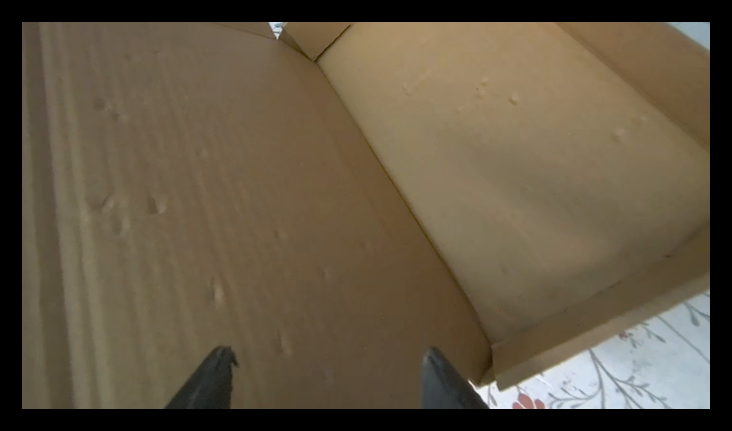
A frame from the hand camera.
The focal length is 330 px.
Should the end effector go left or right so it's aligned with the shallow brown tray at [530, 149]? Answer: right
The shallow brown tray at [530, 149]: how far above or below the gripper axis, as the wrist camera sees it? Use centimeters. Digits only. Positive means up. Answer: 0.5
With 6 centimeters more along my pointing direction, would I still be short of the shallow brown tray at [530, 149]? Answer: yes
